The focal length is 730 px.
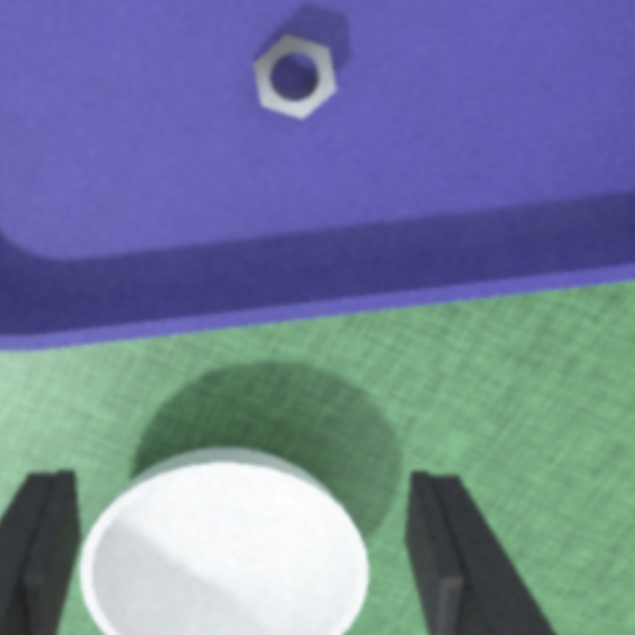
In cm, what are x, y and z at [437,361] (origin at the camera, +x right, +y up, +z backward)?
(3.6, -1.1, -24.3)

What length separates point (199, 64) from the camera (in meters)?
0.181

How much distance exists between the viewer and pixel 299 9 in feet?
0.580

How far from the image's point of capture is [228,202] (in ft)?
0.667

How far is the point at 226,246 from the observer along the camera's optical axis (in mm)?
211

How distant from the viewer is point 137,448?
249 millimetres

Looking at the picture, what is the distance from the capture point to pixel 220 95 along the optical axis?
18.7cm

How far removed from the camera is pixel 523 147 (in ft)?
0.670

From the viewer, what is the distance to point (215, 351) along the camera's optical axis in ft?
0.763

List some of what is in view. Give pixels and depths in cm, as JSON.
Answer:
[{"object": "nut", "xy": [304, 95], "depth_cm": 18.3}, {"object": "bowl", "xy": [223, 565], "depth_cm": 27.3}]
